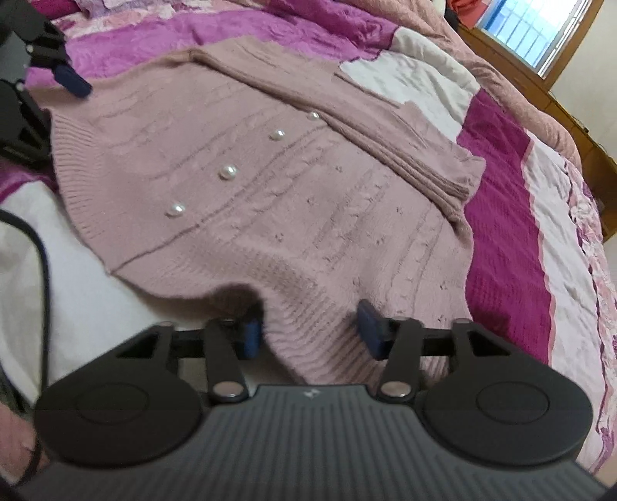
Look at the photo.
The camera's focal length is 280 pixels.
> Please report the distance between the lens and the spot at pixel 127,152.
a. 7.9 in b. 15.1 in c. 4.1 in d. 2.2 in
a.
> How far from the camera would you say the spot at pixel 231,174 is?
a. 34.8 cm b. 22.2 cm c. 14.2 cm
b.
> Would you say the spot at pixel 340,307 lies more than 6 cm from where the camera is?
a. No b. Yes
b.
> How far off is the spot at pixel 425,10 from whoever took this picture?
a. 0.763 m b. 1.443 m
a.
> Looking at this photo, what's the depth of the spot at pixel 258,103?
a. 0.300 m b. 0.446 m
a.
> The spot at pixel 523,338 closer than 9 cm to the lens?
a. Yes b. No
b.
